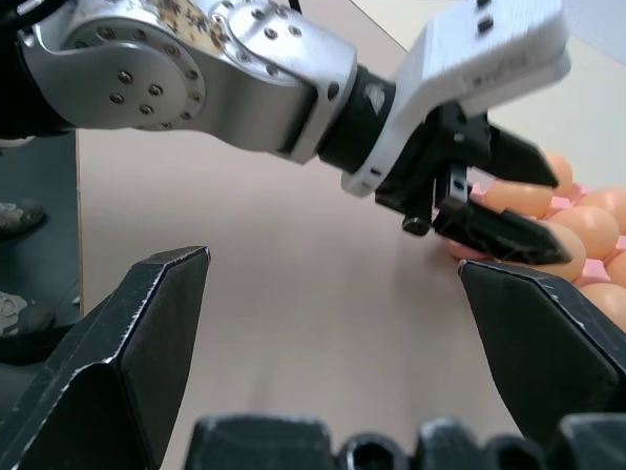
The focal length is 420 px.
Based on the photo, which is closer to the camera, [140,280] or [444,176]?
[140,280]

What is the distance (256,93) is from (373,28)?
1.513ft

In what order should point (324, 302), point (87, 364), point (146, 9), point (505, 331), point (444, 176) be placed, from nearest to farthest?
point (87, 364) → point (505, 331) → point (146, 9) → point (444, 176) → point (324, 302)

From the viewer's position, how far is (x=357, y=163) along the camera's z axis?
0.190 metres

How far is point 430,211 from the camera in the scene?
197mm

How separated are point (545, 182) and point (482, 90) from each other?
10.6 cm

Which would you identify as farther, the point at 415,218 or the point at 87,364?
the point at 415,218

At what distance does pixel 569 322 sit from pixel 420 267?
8.33 inches

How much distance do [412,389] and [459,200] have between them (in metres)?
0.102

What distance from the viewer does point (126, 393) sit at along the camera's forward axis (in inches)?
2.29

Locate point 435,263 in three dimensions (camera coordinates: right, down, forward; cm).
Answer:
(8.3, 1.9, 28.2)

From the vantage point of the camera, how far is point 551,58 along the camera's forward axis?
0.137 meters

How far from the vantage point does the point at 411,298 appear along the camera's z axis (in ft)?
0.844

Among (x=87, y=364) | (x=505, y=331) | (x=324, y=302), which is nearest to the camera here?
(x=87, y=364)

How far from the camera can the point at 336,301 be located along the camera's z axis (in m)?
0.247

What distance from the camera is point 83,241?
245 millimetres

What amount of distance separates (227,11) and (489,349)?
0.154 metres

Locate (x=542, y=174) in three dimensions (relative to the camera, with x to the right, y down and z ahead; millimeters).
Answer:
(124, -33, 225)

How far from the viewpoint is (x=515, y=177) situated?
0.741 ft

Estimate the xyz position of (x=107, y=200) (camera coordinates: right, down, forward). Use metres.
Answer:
(-0.137, -0.023, 0.274)

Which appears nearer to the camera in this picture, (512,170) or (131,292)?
(131,292)

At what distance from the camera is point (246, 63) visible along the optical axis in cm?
15.9

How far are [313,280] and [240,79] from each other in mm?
132
